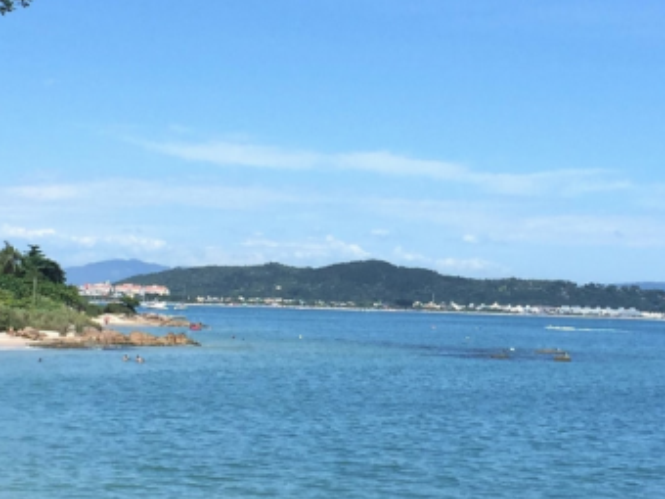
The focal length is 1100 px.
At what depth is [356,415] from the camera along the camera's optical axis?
5022 centimetres

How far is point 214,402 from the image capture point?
5422 centimetres

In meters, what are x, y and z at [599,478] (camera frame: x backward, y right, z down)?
(-33.89, 7.66, 6.69)

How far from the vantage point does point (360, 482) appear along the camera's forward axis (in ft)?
99.4

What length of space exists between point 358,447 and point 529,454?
18.7 ft

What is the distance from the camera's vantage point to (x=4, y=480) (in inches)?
1061

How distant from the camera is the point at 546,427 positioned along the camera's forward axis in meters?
49.0

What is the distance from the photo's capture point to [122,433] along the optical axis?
38644 mm

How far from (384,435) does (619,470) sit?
31.1ft

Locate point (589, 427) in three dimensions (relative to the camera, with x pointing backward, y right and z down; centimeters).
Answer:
(-4967, 1084, 763)

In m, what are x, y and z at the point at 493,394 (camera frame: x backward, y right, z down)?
(-67.09, 9.27, 8.50)

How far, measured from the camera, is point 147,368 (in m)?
76.6

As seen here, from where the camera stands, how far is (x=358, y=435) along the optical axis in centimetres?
4220

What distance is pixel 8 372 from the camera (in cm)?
6383
